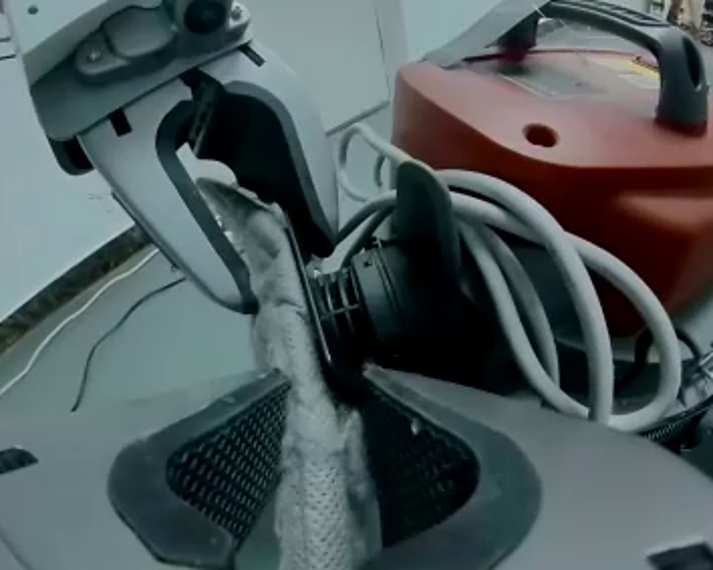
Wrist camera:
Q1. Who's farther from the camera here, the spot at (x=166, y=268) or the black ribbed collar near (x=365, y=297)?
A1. The spot at (x=166, y=268).

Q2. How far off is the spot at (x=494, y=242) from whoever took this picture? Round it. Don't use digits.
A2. Ten centimetres.

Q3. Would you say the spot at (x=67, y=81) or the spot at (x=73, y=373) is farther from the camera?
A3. The spot at (x=73, y=373).

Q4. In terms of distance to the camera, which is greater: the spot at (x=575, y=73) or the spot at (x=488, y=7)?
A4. The spot at (x=488, y=7).

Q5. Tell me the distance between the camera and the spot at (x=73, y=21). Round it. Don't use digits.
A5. Five centimetres.

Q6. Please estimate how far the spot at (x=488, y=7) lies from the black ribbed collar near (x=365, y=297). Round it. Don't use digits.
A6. One hundred seventy-seven centimetres.

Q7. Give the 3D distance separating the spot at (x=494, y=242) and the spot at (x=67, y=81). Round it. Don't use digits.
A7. Seventeen centimetres.

